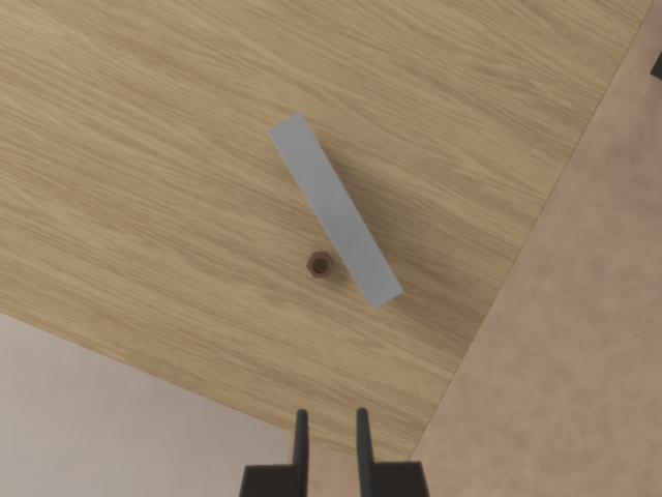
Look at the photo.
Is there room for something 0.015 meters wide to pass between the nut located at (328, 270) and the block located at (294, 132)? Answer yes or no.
no

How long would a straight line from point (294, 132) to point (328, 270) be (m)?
0.123 meters

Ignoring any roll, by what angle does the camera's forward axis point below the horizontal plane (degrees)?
81°

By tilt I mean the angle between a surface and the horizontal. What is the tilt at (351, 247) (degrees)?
0°

